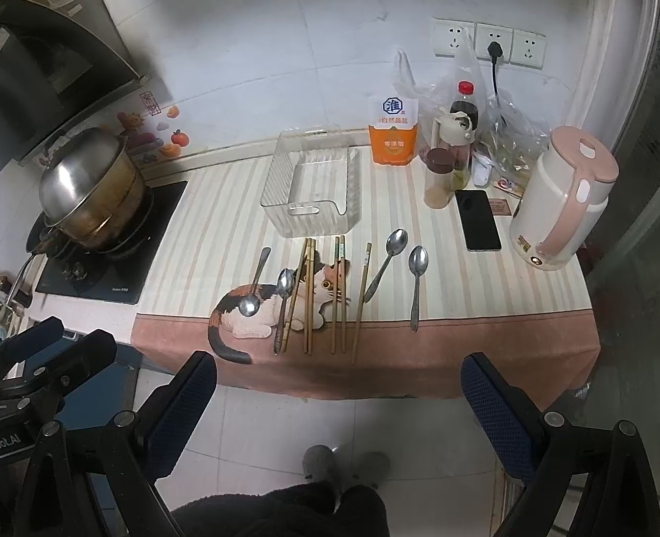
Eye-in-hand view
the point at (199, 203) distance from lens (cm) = 74.6
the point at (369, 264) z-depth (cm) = 56.1
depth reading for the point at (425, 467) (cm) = 95.0
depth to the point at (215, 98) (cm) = 63.5
